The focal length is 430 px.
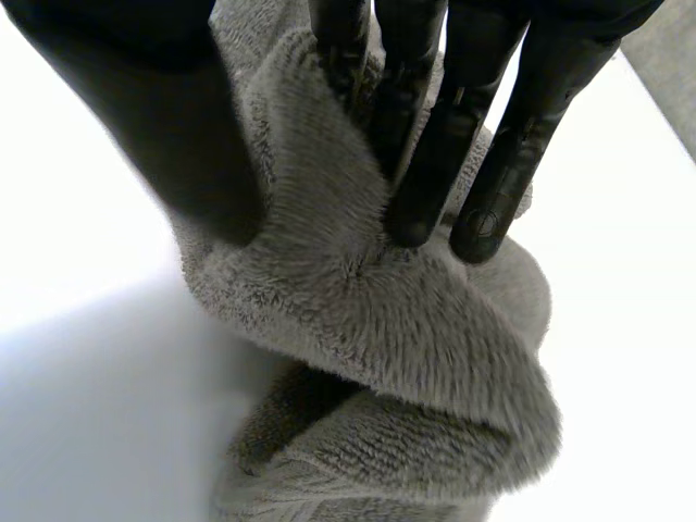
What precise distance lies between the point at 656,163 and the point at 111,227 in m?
0.62

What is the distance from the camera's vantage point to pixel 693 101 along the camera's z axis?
567mm

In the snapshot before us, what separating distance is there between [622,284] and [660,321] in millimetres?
57

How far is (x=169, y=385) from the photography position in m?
0.27

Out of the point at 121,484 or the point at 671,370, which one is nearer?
the point at 121,484

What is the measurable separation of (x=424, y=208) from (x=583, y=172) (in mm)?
455

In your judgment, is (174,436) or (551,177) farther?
(551,177)

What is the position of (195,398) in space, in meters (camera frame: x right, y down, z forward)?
(-0.095, 0.091, 0.274)

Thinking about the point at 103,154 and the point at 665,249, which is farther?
the point at 665,249

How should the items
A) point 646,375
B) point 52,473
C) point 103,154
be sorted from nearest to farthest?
point 52,473 → point 103,154 → point 646,375

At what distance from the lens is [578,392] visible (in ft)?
1.32

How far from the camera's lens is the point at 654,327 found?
0.45 meters

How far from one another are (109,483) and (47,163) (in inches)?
8.56

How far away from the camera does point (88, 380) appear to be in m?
0.26

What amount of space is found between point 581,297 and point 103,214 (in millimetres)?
443

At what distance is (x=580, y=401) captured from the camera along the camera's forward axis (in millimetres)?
399

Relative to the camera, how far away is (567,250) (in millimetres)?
450

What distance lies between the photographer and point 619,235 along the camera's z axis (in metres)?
0.48

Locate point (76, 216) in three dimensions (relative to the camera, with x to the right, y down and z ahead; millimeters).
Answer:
(-189, -29, 300)

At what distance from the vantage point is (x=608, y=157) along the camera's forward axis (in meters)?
0.52

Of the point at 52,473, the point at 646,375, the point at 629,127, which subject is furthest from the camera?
the point at 629,127

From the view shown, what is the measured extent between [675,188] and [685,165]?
5.3 centimetres

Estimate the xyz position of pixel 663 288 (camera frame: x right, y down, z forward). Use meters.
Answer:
(0.358, 0.035, 0.476)
